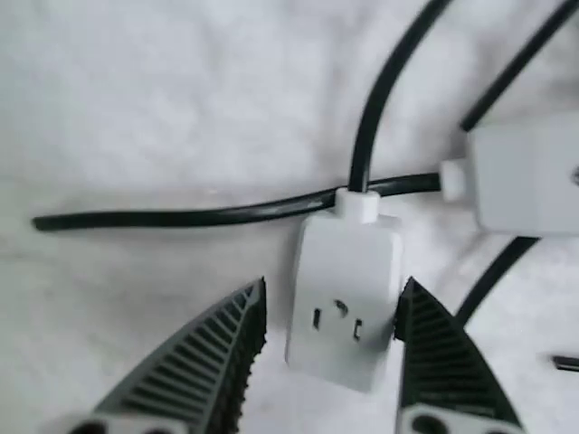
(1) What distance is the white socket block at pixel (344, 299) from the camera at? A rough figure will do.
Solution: The white socket block at pixel (344, 299) sits about 12 centimeters away.
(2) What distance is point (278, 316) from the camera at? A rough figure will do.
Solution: Point (278, 316) sits about 14 centimeters away.
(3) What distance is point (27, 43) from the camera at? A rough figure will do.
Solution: Point (27, 43) sits about 11 centimeters away.
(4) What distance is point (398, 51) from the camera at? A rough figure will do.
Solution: Point (398, 51) sits about 10 centimeters away.
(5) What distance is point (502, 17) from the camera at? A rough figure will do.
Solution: Point (502, 17) sits about 11 centimeters away.
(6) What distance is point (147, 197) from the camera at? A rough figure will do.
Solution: Point (147, 197) sits about 13 centimeters away.
